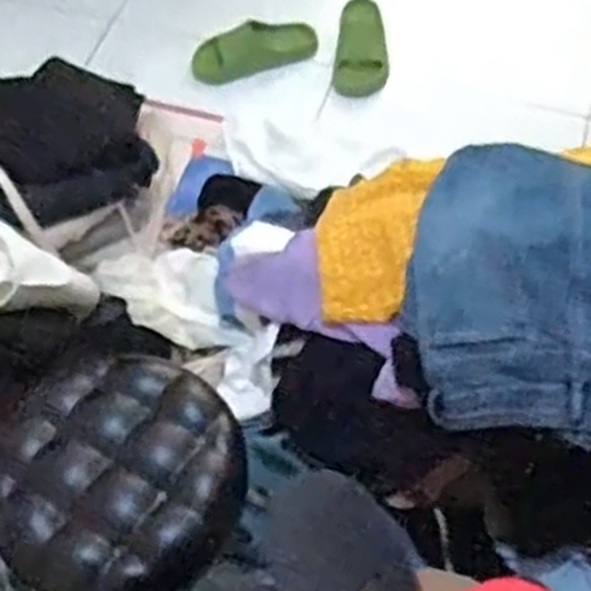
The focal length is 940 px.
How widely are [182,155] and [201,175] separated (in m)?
0.048

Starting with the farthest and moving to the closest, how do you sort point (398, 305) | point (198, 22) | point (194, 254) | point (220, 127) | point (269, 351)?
point (198, 22), point (220, 127), point (194, 254), point (269, 351), point (398, 305)

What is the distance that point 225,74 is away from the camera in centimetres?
180.8

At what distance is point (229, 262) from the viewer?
1445mm

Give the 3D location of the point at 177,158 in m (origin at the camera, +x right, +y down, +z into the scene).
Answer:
(-0.211, -0.243, 1.681)

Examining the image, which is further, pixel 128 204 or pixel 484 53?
pixel 484 53

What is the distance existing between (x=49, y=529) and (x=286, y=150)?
0.874 m

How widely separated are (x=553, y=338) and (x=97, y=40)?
3.896 feet

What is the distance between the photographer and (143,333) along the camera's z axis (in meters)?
1.493

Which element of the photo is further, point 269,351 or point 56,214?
point 56,214

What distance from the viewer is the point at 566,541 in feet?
4.194

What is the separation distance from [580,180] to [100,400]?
24.42 inches

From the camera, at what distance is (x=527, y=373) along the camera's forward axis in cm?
113.6

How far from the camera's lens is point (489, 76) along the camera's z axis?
1.825m

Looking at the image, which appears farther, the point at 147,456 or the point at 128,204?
the point at 128,204

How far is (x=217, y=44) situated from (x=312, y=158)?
0.991ft

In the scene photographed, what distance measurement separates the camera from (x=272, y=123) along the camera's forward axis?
69.65 inches

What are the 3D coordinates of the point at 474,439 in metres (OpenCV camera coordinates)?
(0.244, 0.196, 1.283)

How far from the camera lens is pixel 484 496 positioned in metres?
1.289

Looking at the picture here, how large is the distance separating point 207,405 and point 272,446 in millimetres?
231

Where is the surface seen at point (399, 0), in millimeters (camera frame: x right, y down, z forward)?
(206, -589, 1929)

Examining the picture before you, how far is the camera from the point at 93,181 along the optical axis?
5.069ft

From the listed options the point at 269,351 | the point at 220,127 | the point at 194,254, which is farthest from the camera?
the point at 220,127
